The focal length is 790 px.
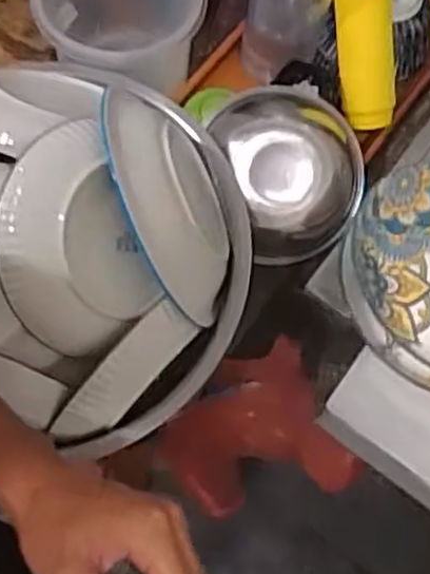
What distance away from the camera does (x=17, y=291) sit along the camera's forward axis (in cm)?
60.3

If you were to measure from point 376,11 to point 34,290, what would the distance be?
1.556 feet

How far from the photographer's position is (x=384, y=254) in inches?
29.14

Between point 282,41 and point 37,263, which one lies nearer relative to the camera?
point 37,263

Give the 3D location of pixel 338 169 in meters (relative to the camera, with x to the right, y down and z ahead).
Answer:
(0.127, -0.121, 0.803)

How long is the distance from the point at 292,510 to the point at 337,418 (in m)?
0.699

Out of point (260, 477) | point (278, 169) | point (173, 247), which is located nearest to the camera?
point (173, 247)

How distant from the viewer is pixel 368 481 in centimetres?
147.5

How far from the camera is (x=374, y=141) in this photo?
92.7 centimetres

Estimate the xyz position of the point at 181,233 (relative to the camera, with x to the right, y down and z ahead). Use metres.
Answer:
(-0.028, -0.046, 0.675)

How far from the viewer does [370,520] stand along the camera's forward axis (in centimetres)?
148.8

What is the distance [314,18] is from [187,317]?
0.371 meters

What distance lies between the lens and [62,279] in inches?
23.83

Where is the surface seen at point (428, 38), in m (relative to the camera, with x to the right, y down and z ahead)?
(0.250, -0.291, 0.907)

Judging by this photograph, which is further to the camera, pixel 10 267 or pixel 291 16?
pixel 291 16

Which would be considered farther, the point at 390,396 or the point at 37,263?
the point at 390,396

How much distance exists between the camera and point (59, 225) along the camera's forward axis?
63.4 cm

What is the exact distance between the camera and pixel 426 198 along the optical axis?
774 mm

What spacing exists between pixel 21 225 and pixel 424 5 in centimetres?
53.9

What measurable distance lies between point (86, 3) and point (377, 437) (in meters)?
0.607

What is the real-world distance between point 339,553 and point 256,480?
0.800 ft

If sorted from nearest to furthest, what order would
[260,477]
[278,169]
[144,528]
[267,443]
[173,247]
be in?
1. [144,528]
2. [173,247]
3. [278,169]
4. [267,443]
5. [260,477]

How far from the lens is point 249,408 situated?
998 millimetres
